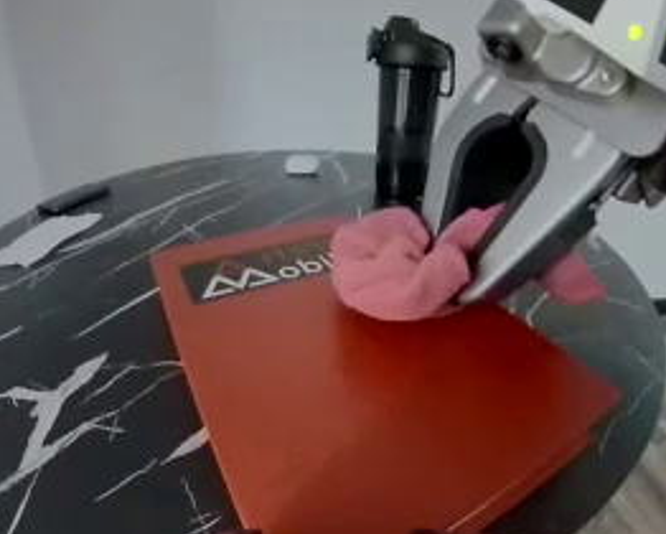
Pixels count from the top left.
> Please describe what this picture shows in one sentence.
A robotic gripper holds a pink cloth against a red, flat, book-like object on a round black table with white marbling, with a dark bottle standing behind it.
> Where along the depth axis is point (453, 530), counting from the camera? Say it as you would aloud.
Eleven centimetres.
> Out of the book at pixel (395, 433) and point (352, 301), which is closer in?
The book at pixel (395, 433).
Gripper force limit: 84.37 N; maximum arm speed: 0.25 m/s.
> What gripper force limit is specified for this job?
84.37 N
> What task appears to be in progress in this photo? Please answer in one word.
Wiping
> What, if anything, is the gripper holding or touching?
A pink cloth
